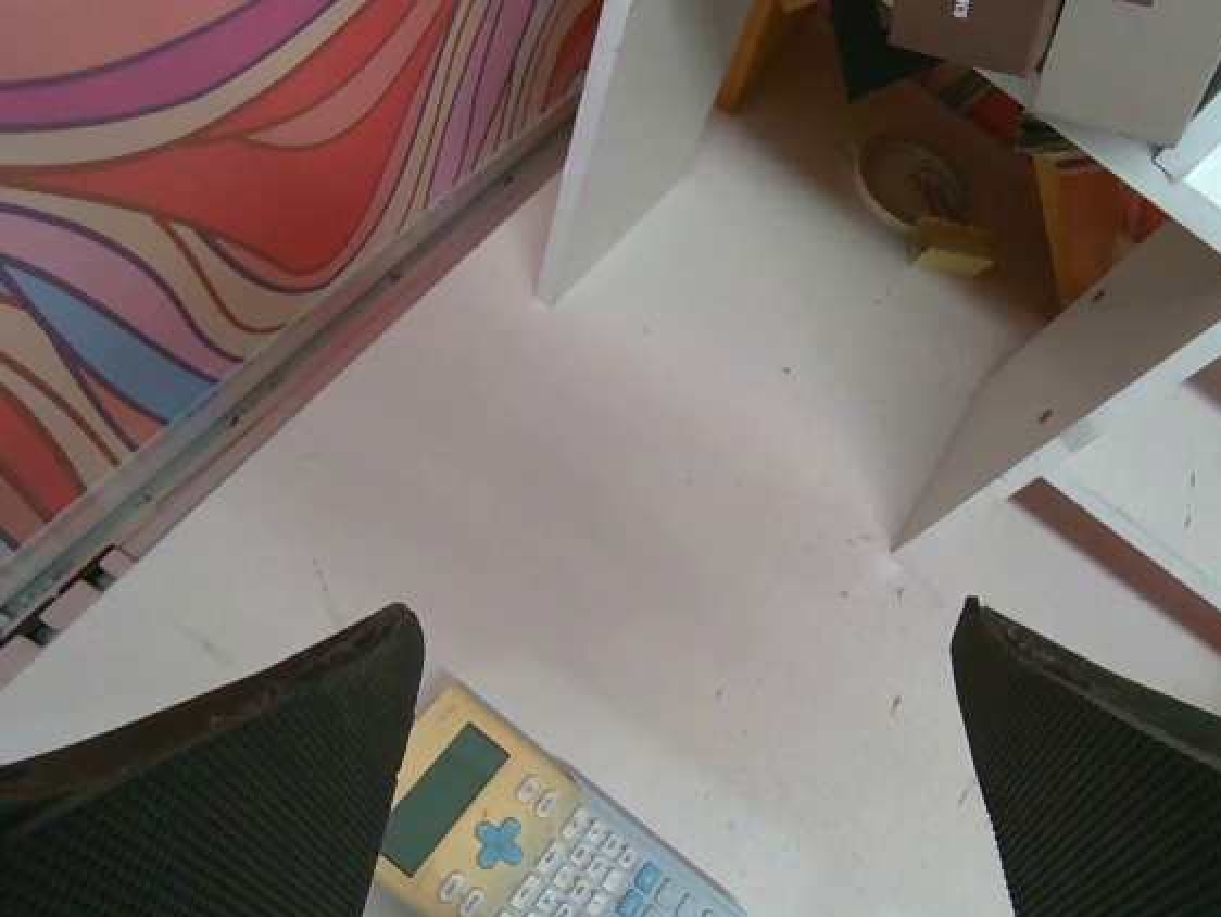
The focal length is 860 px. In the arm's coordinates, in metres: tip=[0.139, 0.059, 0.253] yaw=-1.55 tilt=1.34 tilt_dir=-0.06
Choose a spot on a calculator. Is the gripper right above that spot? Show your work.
Calculator: pixel (537, 881)
Where the gripper would land: (508, 798)
Offset right in the image ~ 0.014 m
Offset up in the image ~ -0.031 m
Image right, in the arm's axes = (cos(yaw), sin(yaw)) = (cos(-1.55), sin(-1.55)) = (0.021, -1.000)
Image up, in the arm's axes = (-sin(yaw), cos(yaw)) = (1.000, 0.021)
Move = offset right * image right + offset up * image up = 0.014 * (0.021, -1.000) + (-0.031) * (1.000, 0.021) = (-0.031, -0.015) m
New position = tip + move = (0.139, 0.059) + (-0.031, -0.015) = (0.108, 0.044) m
Length of the move = sqrt((-0.031)**2 + (-0.015)**2) = 0.034 m
Lined up (within 0.02 m)? 0.034 >= 0.02, so no
